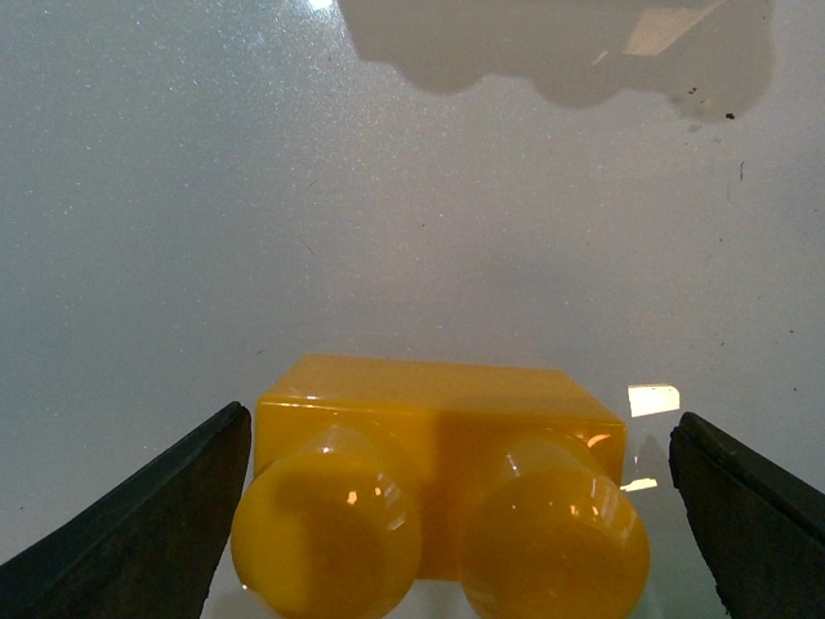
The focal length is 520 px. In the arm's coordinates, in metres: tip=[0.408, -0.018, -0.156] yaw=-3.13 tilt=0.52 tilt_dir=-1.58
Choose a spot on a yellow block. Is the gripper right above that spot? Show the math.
Yellow block: pixel (440, 432)
Spot straight below the gripper: (456, 425)
Error right in the picture ≈ -0.005 m
Error up in the picture ≈ 0.003 m
Picture right, in the arm's axes = (cos(yaw), sin(yaw)) = (cos(-3.13), sin(-3.13)) = (-1.000, -0.012)
Picture up, in the arm's axes = (-sin(yaw), cos(yaw)) = (0.012, -1.000)
Move = error right × picture right + error up × picture up = -0.005 × (-1.000, -0.012) + 0.003 × (0.012, -1.000) = (0.005, -0.003) m
New position = tip + move = (0.408, -0.018) + (0.005, -0.003) = (0.413, -0.021) m
Distance to move = √(0.005² + (-0.003)²) = 0.006 m
Lined up (within 0.02 m)? 0.006 < 0.02, so yes
